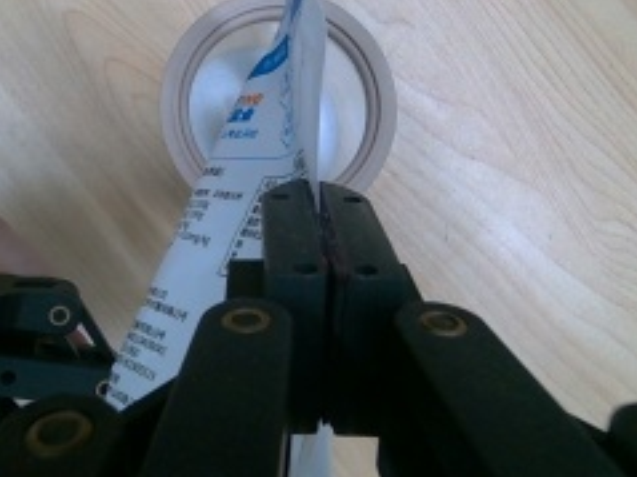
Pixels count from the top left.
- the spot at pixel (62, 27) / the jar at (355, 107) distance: 156 millimeters
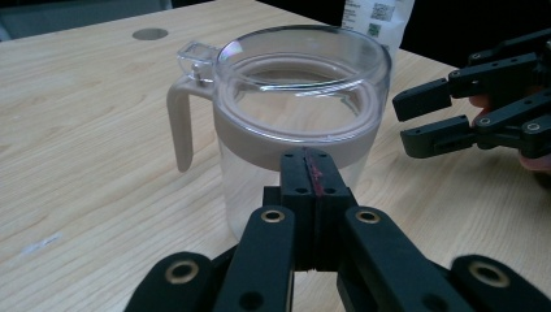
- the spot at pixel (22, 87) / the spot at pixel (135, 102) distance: 121 millimeters
